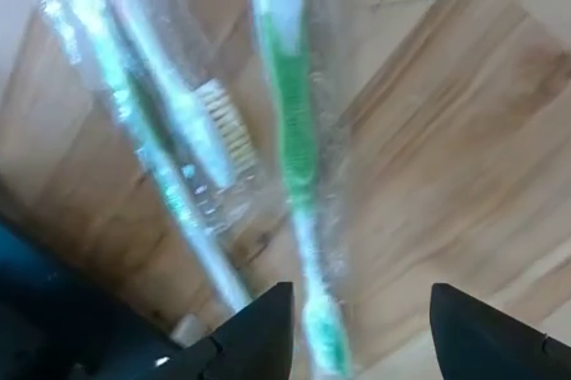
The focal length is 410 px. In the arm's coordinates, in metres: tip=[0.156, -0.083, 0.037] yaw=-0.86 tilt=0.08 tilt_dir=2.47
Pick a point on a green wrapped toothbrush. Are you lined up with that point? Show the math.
Green wrapped toothbrush: pixel (307, 242)
Where the gripper would land: (358, 238)
Gap right in the image: about -0.018 m
Gap up in the image: about -0.001 m
Image right, in the arm's axes = (cos(yaw), sin(yaw)) = (cos(-0.86), sin(-0.86)) = (0.652, -0.758)
Image up, in the arm's axes = (-sin(yaw), cos(yaw)) = (0.758, 0.652)
Move = gap right * image right + gap up * image up = -0.018 * (0.652, -0.758) + (-0.001) * (0.758, 0.652) = (-0.012, 0.013) m
Target = tip + move = (0.156, -0.083) + (-0.012, 0.013) = (0.144, -0.070) m
Distance to move = sqrt((-0.012)^2 + 0.013^2) = 0.018 m
Lined up (within 0.02 m)? 0.018 < 0.02, so yes
